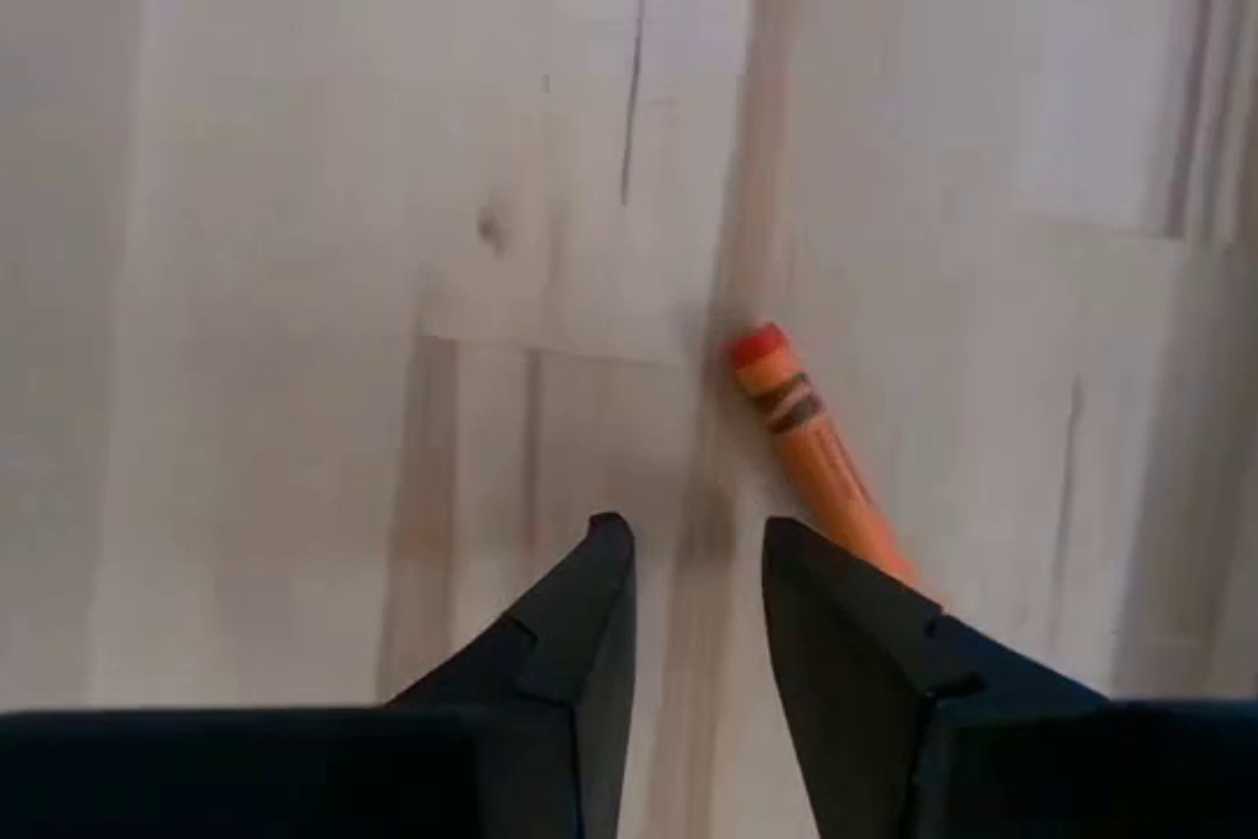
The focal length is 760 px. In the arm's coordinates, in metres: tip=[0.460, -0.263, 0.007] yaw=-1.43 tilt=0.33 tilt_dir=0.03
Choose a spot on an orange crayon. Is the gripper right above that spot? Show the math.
Orange crayon: at (816, 455)
Where the gripper would land: (710, 542)
Offset right in the picture ~ 0.015 m
Offset up in the picture ~ 0.014 m
Picture right, in the arm's axes = (cos(yaw), sin(yaw)) = (cos(-1.43), sin(-1.43)) = (0.140, -0.990)
Picture up, in the arm's axes = (-sin(yaw), cos(yaw)) = (0.990, 0.140)
Move = offset right * picture right + offset up * picture up = 0.015 * (0.140, -0.990) + 0.014 * (0.990, 0.140) = (0.016, -0.013) m
New position = tip + move = (0.460, -0.263) + (0.016, -0.013) = (0.476, -0.276) m
Length of the move = sqrt(0.016**2 + (-0.013)**2) = 0.021 m
Lined up (within 0.02 m)? 0.021 >= 0.02, so no
